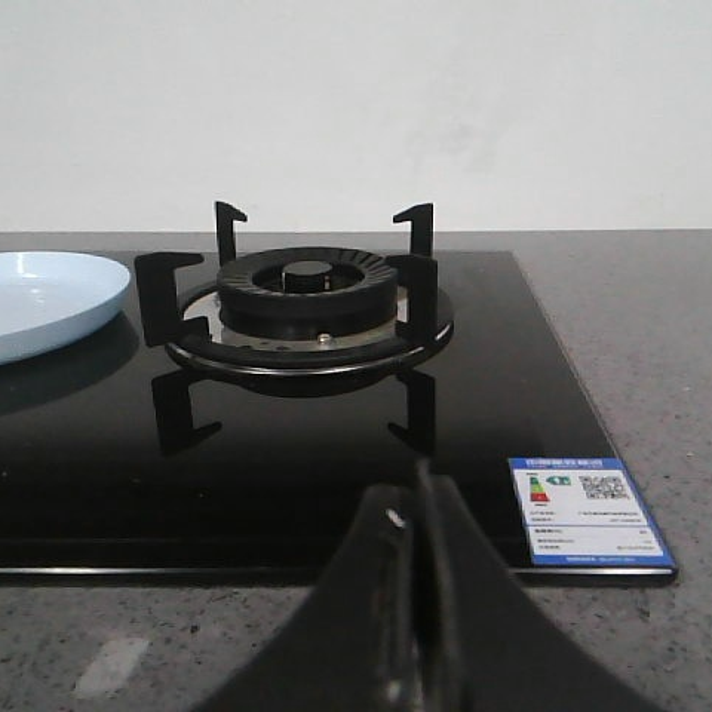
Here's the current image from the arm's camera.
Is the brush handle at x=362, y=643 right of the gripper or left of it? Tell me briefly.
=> I don't see the brush handle anywhere in the frame.
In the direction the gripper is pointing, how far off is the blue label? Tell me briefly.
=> About 12.9cm, forward only.
